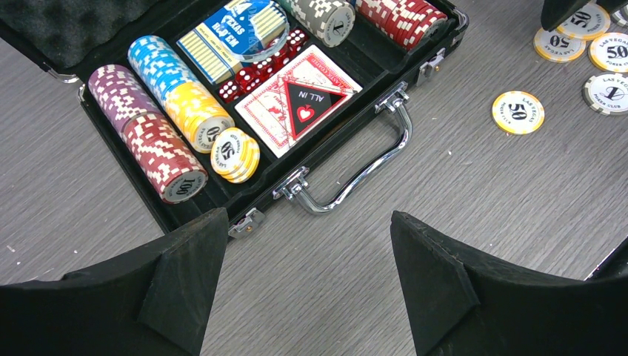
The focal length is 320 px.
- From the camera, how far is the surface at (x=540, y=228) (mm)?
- approximately 236 millimetres
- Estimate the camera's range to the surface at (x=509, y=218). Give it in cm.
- approximately 24 centimetres
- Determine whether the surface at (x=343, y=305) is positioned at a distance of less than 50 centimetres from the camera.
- yes
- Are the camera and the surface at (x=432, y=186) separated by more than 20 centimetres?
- yes
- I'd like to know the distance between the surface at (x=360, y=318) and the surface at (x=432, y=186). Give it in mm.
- approximately 116 millimetres
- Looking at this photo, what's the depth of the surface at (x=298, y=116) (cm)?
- approximately 25 centimetres
